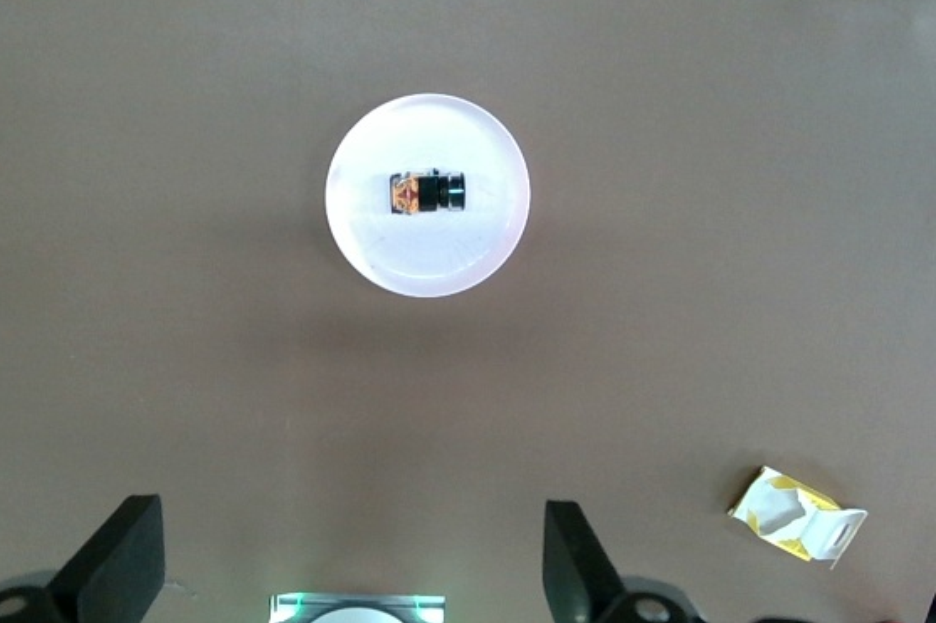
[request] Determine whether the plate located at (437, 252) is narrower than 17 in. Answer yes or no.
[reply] Yes
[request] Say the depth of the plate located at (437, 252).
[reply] Estimated at 61.9 cm.
